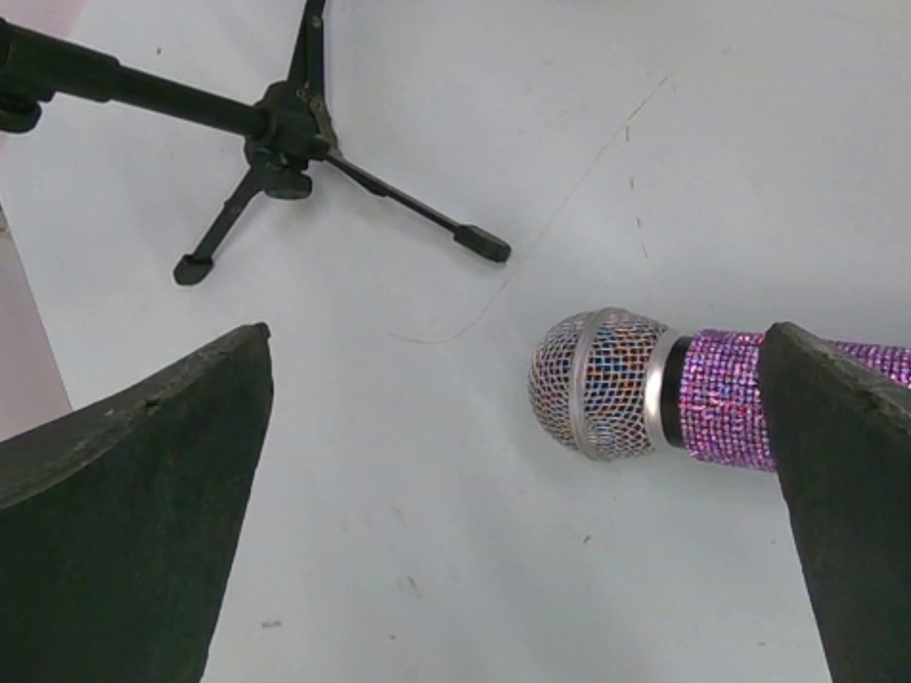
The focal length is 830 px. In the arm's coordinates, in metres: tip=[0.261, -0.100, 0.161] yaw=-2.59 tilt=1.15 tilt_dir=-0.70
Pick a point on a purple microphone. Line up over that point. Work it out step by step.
Purple microphone: pixel (645, 387)
Going straight down, the gripper lands at: (736, 357)
Error right in the image: about -0.027 m
Error up in the image: about -0.008 m
Image right, in the arm's axes = (cos(yaw), sin(yaw)) = (cos(-2.59), sin(-2.59)) = (-0.852, -0.524)
Image up, in the arm's axes = (-sin(yaw), cos(yaw)) = (0.524, -0.852)
Move = error right * image right + error up * image up = -0.027 * (-0.852, -0.524) + (-0.008) * (0.524, -0.852) = (0.019, 0.021) m
Target = tip + move = (0.261, -0.100) + (0.019, 0.021) = (0.280, -0.079) m
Distance to move = sqrt(0.019^2 + 0.021^2) = 0.028 m
Lined up before the move (within 0.02 m)? 0.028 >= 0.02, so no
